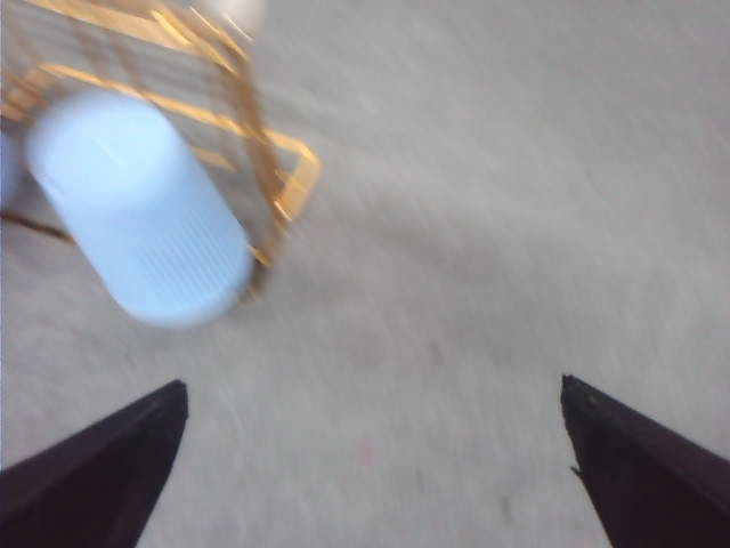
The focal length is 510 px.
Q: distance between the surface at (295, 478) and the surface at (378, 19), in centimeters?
37 centimeters
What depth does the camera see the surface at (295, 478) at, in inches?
12 inches
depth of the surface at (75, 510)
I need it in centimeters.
8 centimeters
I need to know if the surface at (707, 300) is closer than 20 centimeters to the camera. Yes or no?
no
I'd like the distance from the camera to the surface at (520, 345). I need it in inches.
14 inches
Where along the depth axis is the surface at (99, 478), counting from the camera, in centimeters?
9 centimeters
